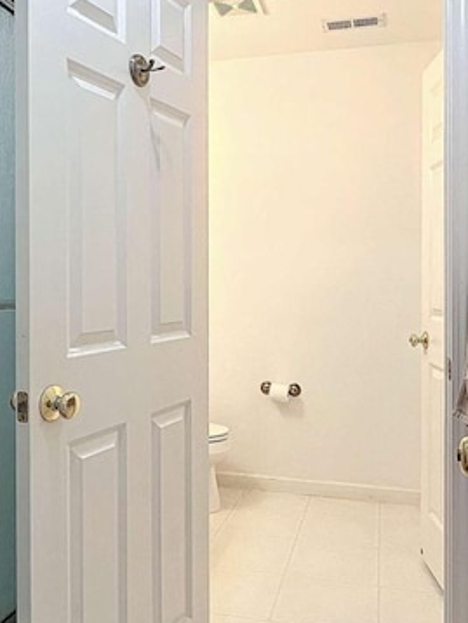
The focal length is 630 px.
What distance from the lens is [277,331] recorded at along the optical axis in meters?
3.63

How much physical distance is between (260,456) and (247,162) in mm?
1694

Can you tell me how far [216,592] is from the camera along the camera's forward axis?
245 centimetres

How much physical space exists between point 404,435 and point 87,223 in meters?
2.52

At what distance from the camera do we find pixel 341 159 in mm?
3469

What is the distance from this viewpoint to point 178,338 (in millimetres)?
1746

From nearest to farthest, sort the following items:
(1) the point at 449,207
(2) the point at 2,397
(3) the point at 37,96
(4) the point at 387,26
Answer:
(3) the point at 37,96 < (2) the point at 2,397 < (1) the point at 449,207 < (4) the point at 387,26

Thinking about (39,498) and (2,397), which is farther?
(2,397)

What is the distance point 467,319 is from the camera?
179cm

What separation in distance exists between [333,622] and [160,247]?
1.48 metres

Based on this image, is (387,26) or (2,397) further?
(387,26)

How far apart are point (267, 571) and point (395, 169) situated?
2106 millimetres

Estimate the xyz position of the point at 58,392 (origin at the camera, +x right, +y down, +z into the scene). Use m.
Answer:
(-0.35, 0.16, 1.25)

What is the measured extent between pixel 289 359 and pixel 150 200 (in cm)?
215

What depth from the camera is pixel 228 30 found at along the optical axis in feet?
10.5

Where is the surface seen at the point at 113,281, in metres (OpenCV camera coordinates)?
(-0.28, -0.07, 1.46)

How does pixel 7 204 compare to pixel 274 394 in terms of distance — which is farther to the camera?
pixel 274 394

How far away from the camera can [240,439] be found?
12.1ft

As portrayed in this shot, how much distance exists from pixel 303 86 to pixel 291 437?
1974 millimetres

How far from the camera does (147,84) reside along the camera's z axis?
61.1 inches

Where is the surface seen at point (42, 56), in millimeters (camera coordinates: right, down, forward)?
(-375, -500, 1207)

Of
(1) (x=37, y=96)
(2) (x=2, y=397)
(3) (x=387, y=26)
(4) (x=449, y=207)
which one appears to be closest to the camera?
(1) (x=37, y=96)

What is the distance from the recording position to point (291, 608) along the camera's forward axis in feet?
7.66
